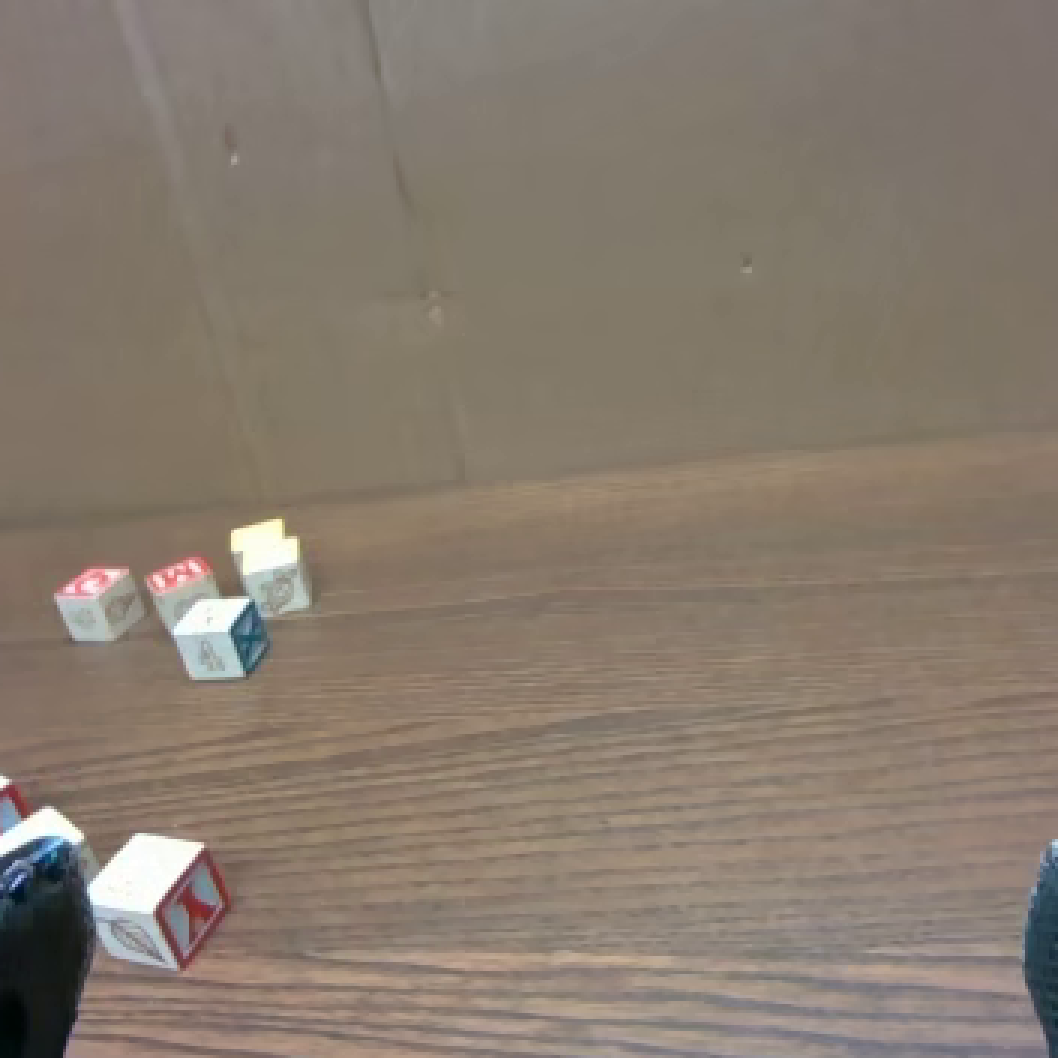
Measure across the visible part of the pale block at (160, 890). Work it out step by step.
Actual span ≈ 4.2 cm
Edge pixels: (145, 966), (170, 840)
Span in pixels = √((170 - 145)² + (966 - 840)²) = 128 px
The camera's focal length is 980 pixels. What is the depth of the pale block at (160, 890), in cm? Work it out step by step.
Distance = focal length × actual span / span in pixels = 980 × 4.2 / 128 = 32.2 cm
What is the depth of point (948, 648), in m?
0.410
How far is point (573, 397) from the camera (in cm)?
61.7
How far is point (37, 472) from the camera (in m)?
0.701
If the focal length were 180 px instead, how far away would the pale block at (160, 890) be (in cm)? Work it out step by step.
Distance = focal length × actual span / span in pixels = 180 × 4.2 / 128 = 5.9 cm
